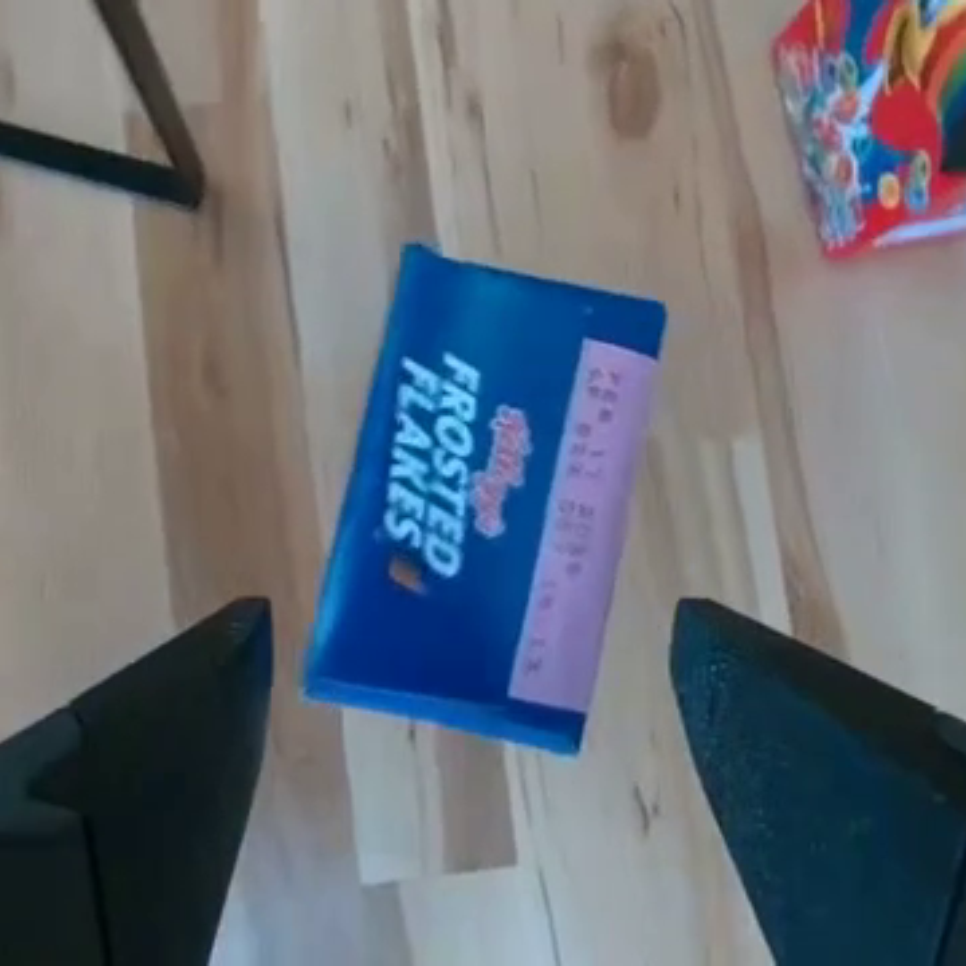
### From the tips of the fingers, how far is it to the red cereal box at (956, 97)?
18.3 cm

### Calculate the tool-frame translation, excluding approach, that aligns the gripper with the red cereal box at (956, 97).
right: 11.6 cm and up: 7.3 cm

